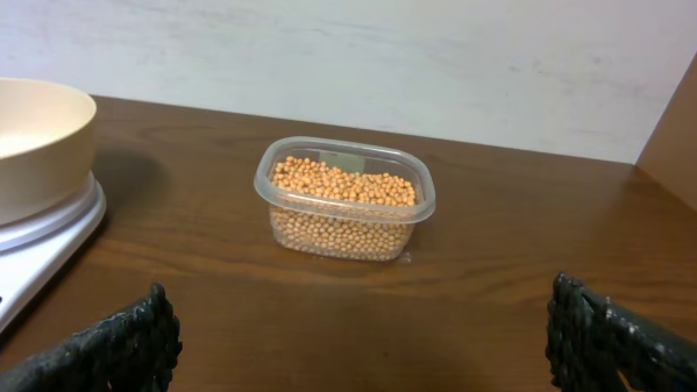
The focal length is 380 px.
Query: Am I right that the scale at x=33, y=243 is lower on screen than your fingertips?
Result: No.
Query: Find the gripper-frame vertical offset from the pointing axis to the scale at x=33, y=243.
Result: Down 0.085 metres.
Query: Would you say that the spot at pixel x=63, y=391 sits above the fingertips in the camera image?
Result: No.
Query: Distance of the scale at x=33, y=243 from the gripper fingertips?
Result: 0.307 metres.
